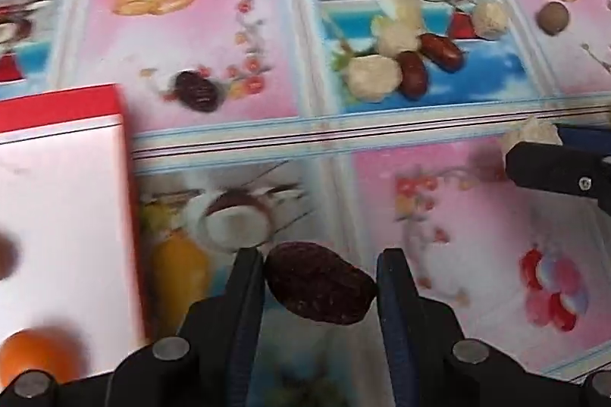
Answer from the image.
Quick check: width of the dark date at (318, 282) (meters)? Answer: 0.019m
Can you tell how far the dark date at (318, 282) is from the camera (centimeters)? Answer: 11.6cm
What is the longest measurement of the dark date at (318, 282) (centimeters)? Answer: 3.1cm
